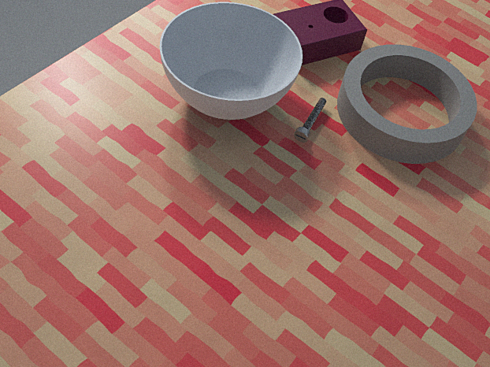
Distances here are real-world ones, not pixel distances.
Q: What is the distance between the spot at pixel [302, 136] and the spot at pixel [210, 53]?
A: 10 centimetres
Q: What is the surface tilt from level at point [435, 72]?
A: 89°
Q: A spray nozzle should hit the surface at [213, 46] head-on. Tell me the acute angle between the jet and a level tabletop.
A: 35°
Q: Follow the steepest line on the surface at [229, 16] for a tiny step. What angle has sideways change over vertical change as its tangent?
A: 15°
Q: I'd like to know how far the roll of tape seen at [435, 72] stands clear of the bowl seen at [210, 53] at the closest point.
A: 4 centimetres
